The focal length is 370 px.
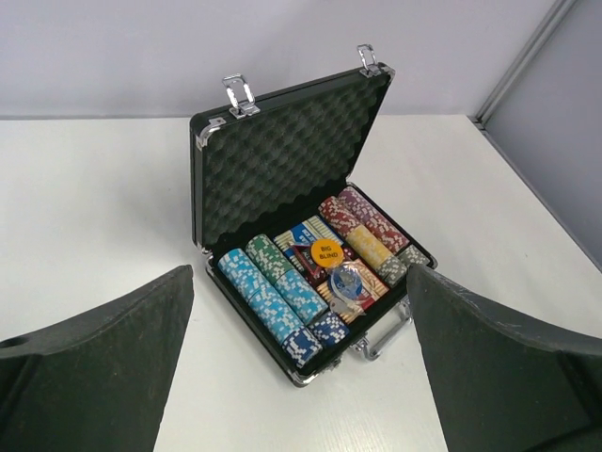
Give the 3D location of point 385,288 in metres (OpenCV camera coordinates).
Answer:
(0.117, 0.086, 0.531)

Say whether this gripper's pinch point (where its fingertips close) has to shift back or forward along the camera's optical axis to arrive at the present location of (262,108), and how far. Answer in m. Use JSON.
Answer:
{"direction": "forward", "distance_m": 0.214}

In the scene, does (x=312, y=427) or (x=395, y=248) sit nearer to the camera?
(x=312, y=427)

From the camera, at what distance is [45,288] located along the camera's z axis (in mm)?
448

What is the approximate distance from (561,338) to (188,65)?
0.70 meters

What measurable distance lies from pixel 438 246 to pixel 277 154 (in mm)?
351

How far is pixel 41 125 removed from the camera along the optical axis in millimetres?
605

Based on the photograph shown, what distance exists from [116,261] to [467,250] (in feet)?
1.86

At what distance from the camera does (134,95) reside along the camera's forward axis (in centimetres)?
65.7

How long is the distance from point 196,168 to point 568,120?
840 mm

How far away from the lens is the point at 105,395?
0.08 m

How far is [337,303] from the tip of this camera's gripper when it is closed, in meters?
0.36

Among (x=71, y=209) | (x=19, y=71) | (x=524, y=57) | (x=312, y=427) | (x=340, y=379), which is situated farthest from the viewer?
(x=524, y=57)

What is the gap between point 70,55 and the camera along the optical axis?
574 mm

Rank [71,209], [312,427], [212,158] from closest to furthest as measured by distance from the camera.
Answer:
[212,158], [312,427], [71,209]

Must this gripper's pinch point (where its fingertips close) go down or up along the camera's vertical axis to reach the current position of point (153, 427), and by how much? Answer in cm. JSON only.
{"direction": "down", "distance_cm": 4.2}

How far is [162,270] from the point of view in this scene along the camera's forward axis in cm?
49.8

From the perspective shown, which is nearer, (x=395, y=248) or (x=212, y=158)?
(x=212, y=158)

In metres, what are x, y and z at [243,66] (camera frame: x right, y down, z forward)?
(-0.113, -0.300, 0.677)

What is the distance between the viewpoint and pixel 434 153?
0.82 m

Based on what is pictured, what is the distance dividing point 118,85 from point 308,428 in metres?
0.62

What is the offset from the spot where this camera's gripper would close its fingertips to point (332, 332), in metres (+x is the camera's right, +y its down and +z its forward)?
(0.037, 0.110, 0.303)

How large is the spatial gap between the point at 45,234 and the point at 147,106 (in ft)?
1.01

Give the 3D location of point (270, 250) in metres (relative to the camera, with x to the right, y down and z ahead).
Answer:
(-0.046, 0.030, 0.501)

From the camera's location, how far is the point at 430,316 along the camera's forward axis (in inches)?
4.80

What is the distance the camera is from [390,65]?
77.7cm

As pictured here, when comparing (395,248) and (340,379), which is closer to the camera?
(340,379)
